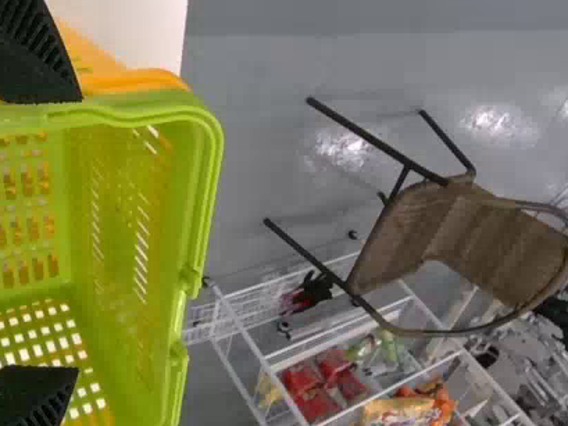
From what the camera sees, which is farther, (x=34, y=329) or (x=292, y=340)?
(x=292, y=340)

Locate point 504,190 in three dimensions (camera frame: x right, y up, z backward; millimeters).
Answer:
(1155, 115, -2887)

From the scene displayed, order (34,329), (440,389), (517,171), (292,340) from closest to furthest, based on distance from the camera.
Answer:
1. (34,329)
2. (440,389)
3. (292,340)
4. (517,171)

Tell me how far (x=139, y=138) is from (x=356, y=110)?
1547 millimetres

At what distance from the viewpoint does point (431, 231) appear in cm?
176.4

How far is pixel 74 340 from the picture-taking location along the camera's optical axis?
513 millimetres

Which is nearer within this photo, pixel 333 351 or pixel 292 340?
pixel 333 351

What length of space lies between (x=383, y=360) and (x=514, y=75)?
1249 mm

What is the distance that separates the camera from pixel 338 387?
74.83 inches

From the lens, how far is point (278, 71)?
1.537m

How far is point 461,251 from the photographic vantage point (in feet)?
6.009

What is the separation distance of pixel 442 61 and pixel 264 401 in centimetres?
131.1

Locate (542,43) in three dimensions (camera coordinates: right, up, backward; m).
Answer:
(1.017, 0.667, -2.188)

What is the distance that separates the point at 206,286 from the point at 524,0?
1.506m

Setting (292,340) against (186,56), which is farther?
(292,340)

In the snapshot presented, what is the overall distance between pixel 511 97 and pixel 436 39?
681 millimetres

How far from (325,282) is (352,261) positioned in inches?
8.54

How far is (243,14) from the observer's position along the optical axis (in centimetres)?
136.4

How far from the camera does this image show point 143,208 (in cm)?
36.3

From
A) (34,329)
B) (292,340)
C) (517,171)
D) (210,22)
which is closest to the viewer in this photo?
(34,329)

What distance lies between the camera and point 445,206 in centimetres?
170.0

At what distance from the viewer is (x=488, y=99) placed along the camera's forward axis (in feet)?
7.289

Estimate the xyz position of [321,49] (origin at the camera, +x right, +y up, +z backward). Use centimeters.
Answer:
(10.6, 46.5, -157.0)
